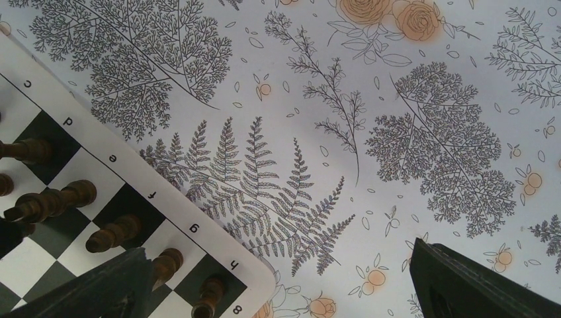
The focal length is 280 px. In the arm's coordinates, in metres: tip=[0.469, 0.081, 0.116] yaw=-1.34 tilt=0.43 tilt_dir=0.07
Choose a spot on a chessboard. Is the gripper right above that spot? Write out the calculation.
Chessboard: pixel (43, 114)
Where the gripper would land: (279, 207)
Offset right in the image ≈ -0.159 m
Offset up in the image ≈ 0.066 m
Image right, in the arm's axes = (cos(yaw), sin(yaw)) = (cos(-1.34), sin(-1.34)) = (0.229, -0.973)
Image up, in the arm's axes = (-sin(yaw), cos(yaw)) = (0.973, 0.229)
Move = offset right × image right + offset up × image up = -0.159 × (0.229, -0.973) + 0.066 × (0.973, 0.229) = (0.028, 0.170) m
Target = tip + move = (0.469, 0.081) + (0.028, 0.170) = (0.497, 0.251) m
Distance to move = √(0.028² + 0.170²) = 0.172 m
Lined up (within 0.02 m)? 0.172 ≥ 0.02, so no
